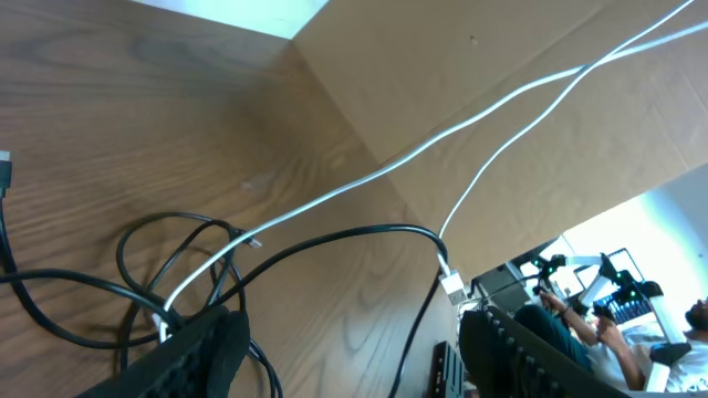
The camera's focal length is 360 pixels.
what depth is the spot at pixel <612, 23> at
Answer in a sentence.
The z-distance from the camera to the spot at pixel <612, 23> is 75.4 centimetres.
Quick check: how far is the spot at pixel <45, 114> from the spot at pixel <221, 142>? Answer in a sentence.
The real-world distance between the spot at pixel <45, 114> and the spot at pixel <221, 142> is approximately 20.0 centimetres.
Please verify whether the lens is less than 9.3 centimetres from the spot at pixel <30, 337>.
No
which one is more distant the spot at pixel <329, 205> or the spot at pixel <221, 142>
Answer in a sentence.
Between the spot at pixel <329, 205> and the spot at pixel <221, 142>, the greater distance from the camera belongs to the spot at pixel <329, 205>.
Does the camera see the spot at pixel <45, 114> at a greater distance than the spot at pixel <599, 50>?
No
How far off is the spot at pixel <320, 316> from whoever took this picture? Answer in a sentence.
The depth of the spot at pixel <320, 316> is 46.4 centimetres.
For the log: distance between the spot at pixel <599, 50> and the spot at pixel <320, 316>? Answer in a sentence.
The actual distance between the spot at pixel <599, 50> and the spot at pixel <320, 316> is close to 80.8 centimetres.
